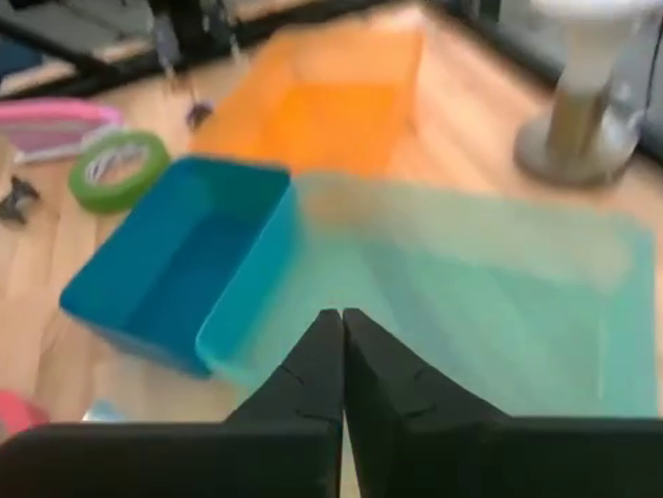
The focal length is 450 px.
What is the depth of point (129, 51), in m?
0.743
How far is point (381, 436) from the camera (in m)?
0.071
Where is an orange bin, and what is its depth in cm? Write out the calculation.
Position in the image: (314, 115)
Endpoints: (240, 84), (411, 109)
Span in the image = √((411 − 240)² + (109 − 84)²) = 173 px
Actual span ≈ 19.7 cm
Distance = focal length × actual span / span in the image = 450 × 19.7 / 173 = 51.2 cm
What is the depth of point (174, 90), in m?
0.665
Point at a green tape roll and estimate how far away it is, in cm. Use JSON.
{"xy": [125, 145], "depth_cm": 54.9}
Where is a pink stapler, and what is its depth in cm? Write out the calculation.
Position in the image: (50, 126)
Endpoints: (5, 132), (122, 122)
Span in the image = √((122 − 5)² + (132 − 122)²) = 117 px
Actual span ≈ 15.3 cm
Distance = focal length × actual span / span in the image = 450 × 15.3 / 117 = 58.8 cm
